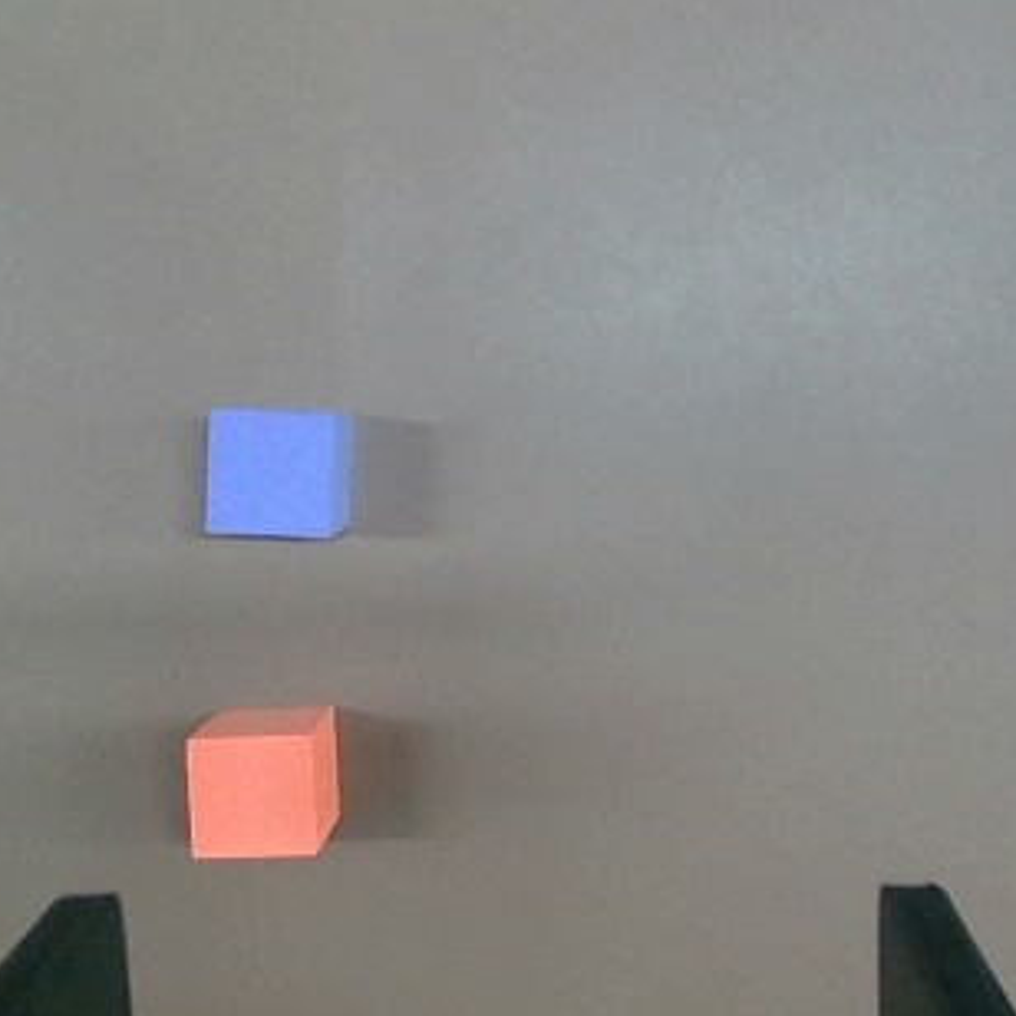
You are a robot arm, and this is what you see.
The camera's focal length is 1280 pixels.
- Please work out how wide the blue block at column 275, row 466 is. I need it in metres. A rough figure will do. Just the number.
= 0.07
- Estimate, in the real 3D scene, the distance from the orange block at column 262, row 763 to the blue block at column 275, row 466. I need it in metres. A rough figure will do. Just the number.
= 0.15
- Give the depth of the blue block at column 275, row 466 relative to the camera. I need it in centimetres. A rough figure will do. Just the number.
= 62
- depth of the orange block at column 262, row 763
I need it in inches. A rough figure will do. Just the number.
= 25
